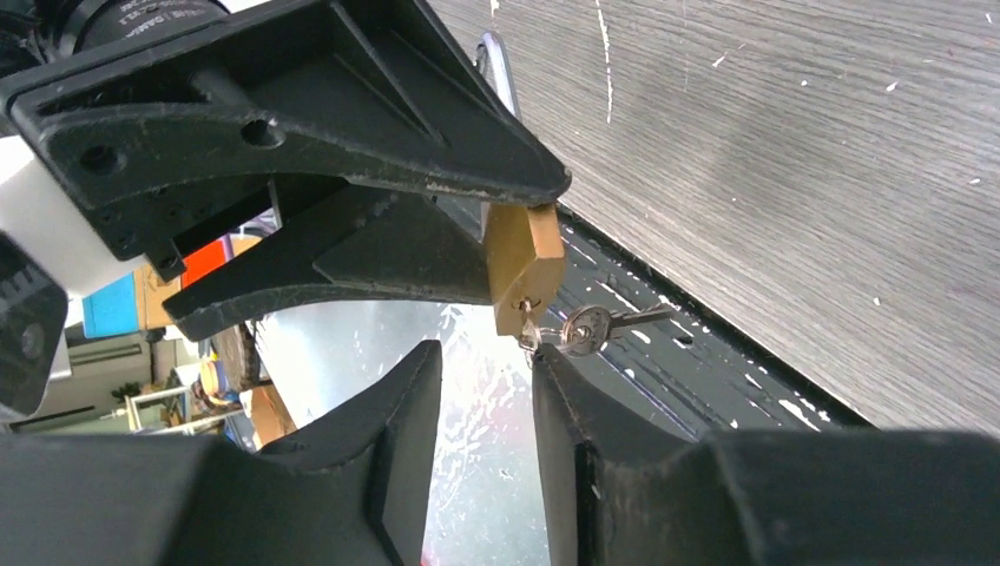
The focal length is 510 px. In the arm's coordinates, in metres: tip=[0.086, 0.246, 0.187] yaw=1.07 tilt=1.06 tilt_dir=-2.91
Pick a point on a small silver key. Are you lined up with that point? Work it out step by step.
Small silver key: at (594, 324)
Going straight down, the gripper lands at: (751, 285)
Error right in the picture ≈ 0.016 m, ignoring height (the point only appears left of the landing spot because of the viewpoint)
Error up in the picture ≈ 0.006 m, ignoring height (the point only appears below the landing spot because of the viewpoint)
Picture right, in the arm's axes = (cos(yaw), sin(yaw)) = (cos(1.07), sin(1.07)) = (0.480, 0.877)
Picture up, in the arm's axes = (-sin(yaw), cos(yaw)) = (-0.877, 0.480)
Move = error right × picture right + error up × picture up = 0.016 × (0.480, 0.877) + 0.006 × (-0.877, 0.480) = (0.002, 0.017) m
Goal = tip + move = (0.086, 0.246) + (0.002, 0.017) = (0.088, 0.263) m
Length of the move = √(0.002² + 0.017²) = 0.017 m
Lined up (within 0.02 m)? 0.017 < 0.02, so yes
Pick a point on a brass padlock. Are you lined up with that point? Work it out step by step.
Brass padlock: at (522, 241)
Going straight down, the gripper lands at: (751, 285)
Error right in the picture ≈ 0.006 m, ignoring height (the point only appears left of the landing spot because of the viewpoint)
Error up in the picture ≈ 0.032 m
Picture right, in the arm's axes = (cos(yaw), sin(yaw)) = (cos(1.07), sin(1.07)) = (0.480, 0.877)
Picture up, in the arm's axes = (-sin(yaw), cos(yaw)) = (-0.877, 0.480)
Move = error right × picture right + error up × picture up = 0.006 × (0.480, 0.877) + 0.032 × (-0.877, 0.480) = (-0.025, 0.021) m
Goal = tip + move = (0.086, 0.246) + (-0.025, 0.021) = (0.061, 0.267) m
Length of the move = √((-0.025)² + 0.021²) = 0.033 m
Lined up (within 0.02 m)? 0.033 ≥ 0.02, so no
